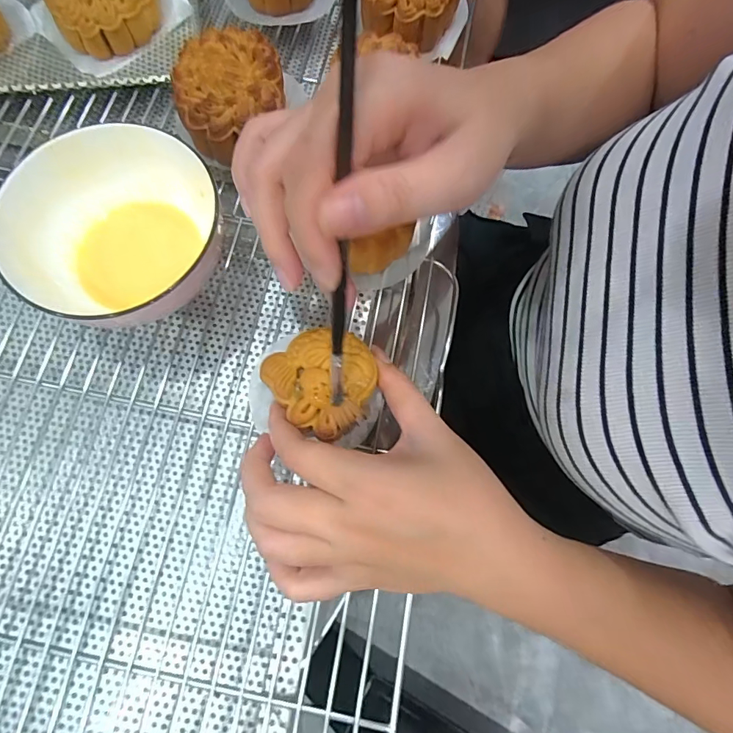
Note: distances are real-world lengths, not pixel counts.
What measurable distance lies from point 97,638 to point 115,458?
0.100 meters

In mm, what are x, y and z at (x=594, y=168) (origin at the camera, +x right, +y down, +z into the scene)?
(135, -118, 256)

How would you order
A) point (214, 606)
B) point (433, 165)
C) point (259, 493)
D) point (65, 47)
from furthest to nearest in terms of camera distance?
point (65, 47), point (214, 606), point (259, 493), point (433, 165)

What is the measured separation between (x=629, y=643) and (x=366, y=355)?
0.209m

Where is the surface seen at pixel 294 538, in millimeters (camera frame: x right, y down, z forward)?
(-34, 79, 196)

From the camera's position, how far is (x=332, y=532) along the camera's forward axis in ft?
0.640

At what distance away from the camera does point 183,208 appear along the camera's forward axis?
10.14 inches

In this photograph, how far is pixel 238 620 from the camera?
246 millimetres

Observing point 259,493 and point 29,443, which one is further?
point 29,443

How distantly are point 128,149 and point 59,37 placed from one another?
0.602 ft

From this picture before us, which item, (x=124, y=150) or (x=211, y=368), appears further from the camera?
(x=211, y=368)

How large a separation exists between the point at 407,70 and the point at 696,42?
208mm

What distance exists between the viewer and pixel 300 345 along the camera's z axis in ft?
0.752

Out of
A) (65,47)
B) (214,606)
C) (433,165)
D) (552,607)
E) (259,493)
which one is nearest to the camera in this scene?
(433,165)

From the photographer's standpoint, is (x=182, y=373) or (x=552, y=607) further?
(x=182, y=373)

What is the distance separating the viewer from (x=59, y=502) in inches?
10.10

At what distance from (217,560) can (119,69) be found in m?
0.364

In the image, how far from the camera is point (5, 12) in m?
0.313

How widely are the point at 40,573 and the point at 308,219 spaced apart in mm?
267

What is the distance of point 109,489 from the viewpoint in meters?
0.261

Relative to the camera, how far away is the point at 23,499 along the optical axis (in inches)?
10.07

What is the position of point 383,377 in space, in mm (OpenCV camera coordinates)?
(8, 6, 240)

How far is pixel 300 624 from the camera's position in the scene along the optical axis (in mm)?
228
